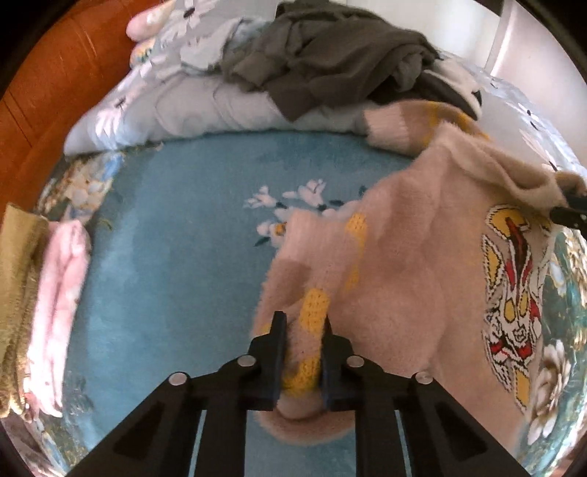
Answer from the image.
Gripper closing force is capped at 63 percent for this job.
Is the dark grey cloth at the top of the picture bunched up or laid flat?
Bunched up
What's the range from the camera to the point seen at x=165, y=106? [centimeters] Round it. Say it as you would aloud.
Twenty-five centimetres
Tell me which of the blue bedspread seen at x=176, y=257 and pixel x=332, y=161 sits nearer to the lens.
The blue bedspread seen at x=176, y=257
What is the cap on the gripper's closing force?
The closing force is capped at 63 percent.
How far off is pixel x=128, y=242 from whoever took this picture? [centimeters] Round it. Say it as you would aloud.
Twenty-three centimetres
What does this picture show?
A black gripper reaches over a bed with a blue floral cover, where a peach-coloured garment is laid out and other fabrics are piled around the edges.
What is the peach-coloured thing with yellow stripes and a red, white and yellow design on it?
It is a piece of clothing that looks like a long-sleeved top.
